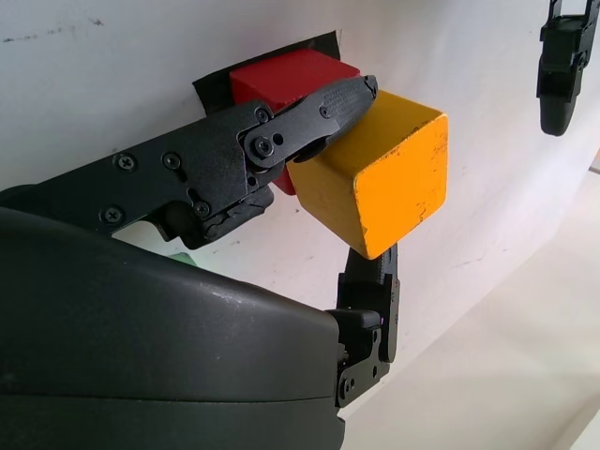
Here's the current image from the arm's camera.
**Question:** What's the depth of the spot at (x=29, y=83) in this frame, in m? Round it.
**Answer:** Around 0.13 m.

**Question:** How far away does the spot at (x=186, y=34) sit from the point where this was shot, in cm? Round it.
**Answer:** Its depth is about 15 cm.

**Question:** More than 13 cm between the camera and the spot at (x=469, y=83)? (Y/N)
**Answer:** Y

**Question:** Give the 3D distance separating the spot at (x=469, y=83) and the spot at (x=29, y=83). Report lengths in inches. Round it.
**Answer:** Looks like 12 in.

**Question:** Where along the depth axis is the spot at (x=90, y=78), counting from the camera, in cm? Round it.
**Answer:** Maybe 14 cm.

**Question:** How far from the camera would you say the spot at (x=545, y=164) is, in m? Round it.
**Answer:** 0.52 m.

